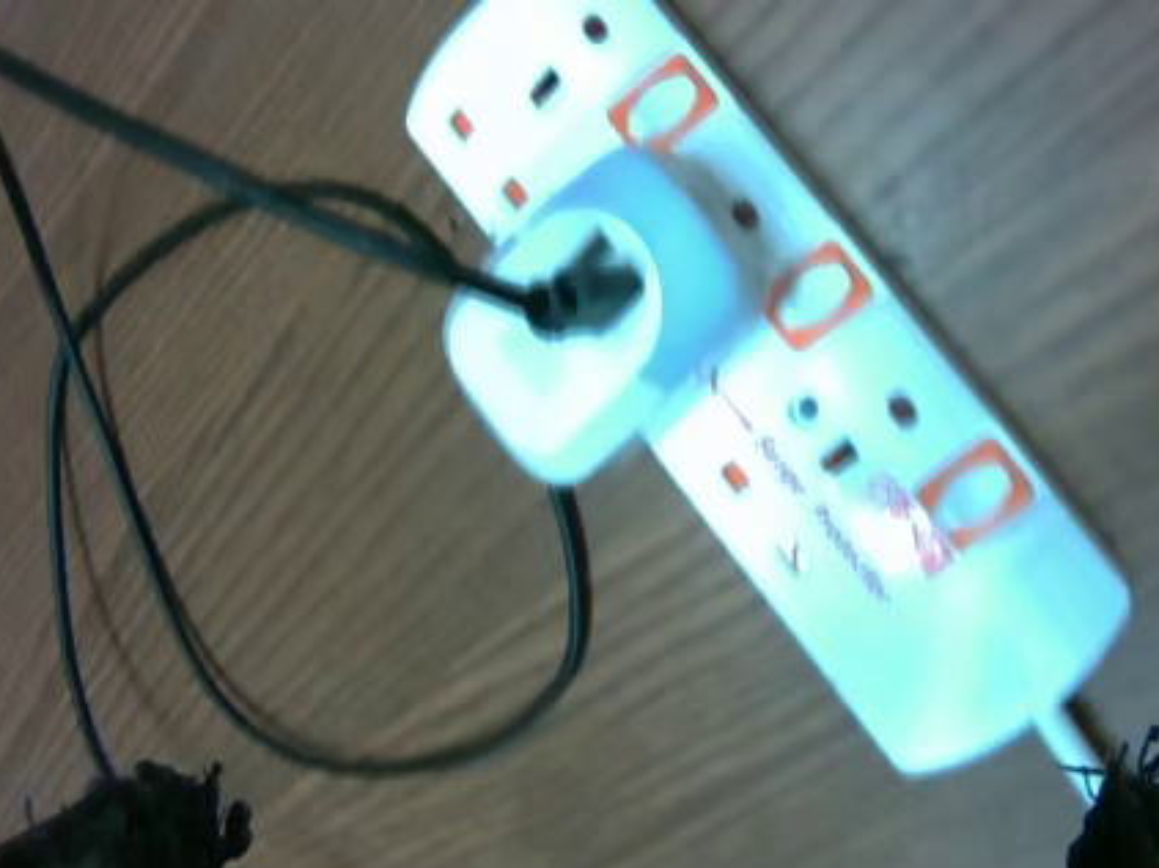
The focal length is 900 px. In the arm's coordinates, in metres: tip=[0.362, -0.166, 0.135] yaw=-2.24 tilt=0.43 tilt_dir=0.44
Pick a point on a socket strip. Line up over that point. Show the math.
Socket strip: at (924, 561)
Where the gripper would land: (855, 536)
Error right in the image: about 0.015 m
Error up in the image: about -0.003 m
Image right, in the arm's axes = (cos(yaw), sin(yaw)) = (cos(-2.24), sin(-2.24)) = (-0.620, -0.784)
Image up, in the arm's axes = (-sin(yaw), cos(yaw)) = (0.784, -0.620)
Move = error right * image right + error up * image up = 0.015 * (-0.620, -0.784) + (-0.003) * (0.784, -0.620) = (-0.012, -0.010) m
Goal = tip + move = (0.362, -0.166) + (-0.012, -0.010) = (0.350, -0.176) m
Distance to move = sqrt((-0.012)^2 + (-0.010)^2) = 0.016 m
Lined up to begin with (within 0.02 m)? 0.016 < 0.02, so yes
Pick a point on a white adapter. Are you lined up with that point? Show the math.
White adapter: at (569, 394)
Where the gripper would land: (855, 536)
Error right in the image: about -0.055 m
Error up in the image: about 0.032 m
Image right, in the arm's axes = (cos(yaw), sin(yaw)) = (cos(-2.24), sin(-2.24)) = (-0.620, -0.784)
Image up, in the arm's axes = (-sin(yaw), cos(yaw)) = (0.784, -0.620)
Move = error right * image right + error up * image up = -0.055 * (-0.620, -0.784) + 0.032 * (0.784, -0.620) = (0.059, 0.023) m
Goal = tip + move = (0.362, -0.166) + (0.059, 0.023) = (0.421, -0.143) m
Distance to move = sqrt(0.059^2 + 0.023^2) = 0.063 m
Lined up (within 0.02 m)? 0.063 >= 0.02, so no
